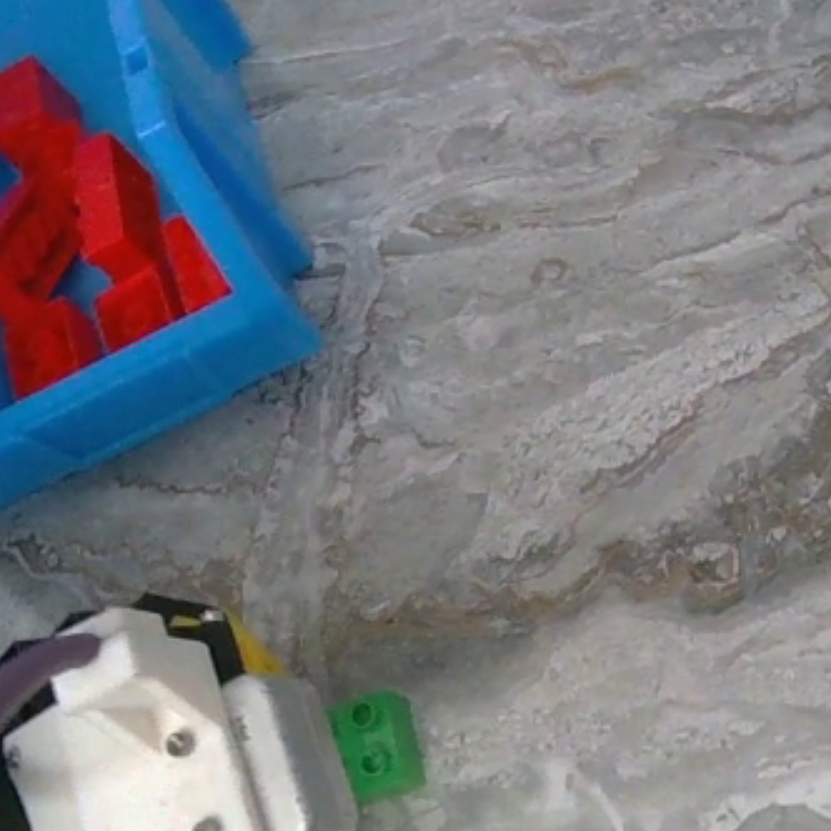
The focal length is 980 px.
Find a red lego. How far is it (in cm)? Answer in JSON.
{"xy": [53, 341], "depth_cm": 41.1}
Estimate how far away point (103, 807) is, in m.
0.219
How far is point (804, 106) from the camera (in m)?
0.369
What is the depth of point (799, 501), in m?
0.322
